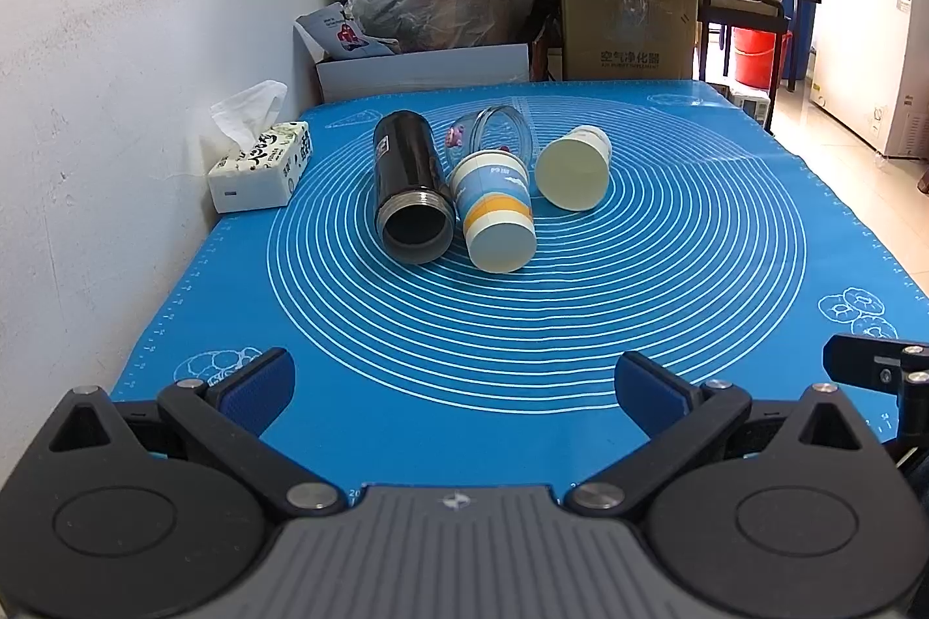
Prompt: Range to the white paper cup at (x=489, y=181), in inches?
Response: 15.1 inches, roughly.

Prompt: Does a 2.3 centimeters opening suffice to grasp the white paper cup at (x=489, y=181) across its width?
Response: No.

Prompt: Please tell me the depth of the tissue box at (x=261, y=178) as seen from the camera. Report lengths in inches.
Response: I'd say 19.1 inches.

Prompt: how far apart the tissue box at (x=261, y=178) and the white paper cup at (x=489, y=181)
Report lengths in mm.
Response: Around 256 millimeters, point to point.

